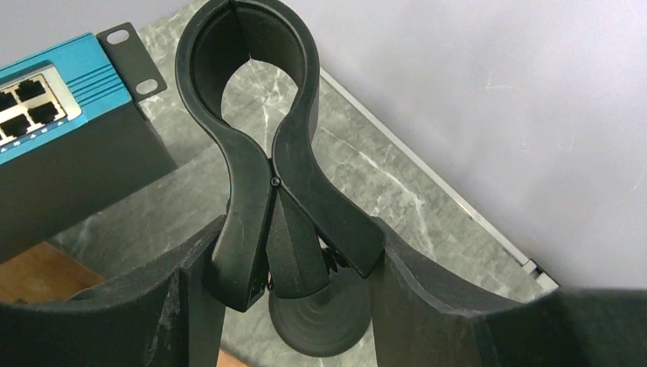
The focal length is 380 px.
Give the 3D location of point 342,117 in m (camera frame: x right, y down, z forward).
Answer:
(0.025, -0.089, 0.513)

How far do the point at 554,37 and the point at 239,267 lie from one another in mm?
305

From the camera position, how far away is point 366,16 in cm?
44.8

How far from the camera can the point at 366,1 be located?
432mm

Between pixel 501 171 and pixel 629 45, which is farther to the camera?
pixel 501 171

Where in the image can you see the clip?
(260,144)

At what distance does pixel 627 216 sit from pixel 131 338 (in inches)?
15.88

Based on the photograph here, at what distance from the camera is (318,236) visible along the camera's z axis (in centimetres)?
11.3

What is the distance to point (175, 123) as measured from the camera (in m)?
0.510

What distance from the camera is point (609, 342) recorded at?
0.032m

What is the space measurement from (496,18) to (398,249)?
29.2 centimetres

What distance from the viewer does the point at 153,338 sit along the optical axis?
0.241 feet

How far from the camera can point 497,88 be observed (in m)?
0.363

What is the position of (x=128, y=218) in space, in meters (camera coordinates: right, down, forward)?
(-0.235, 0.042, 0.448)

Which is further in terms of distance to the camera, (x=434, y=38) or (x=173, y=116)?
(x=173, y=116)

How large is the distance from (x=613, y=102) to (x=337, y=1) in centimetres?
32.3

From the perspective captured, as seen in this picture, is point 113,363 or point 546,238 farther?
point 546,238

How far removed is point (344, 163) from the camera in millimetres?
482
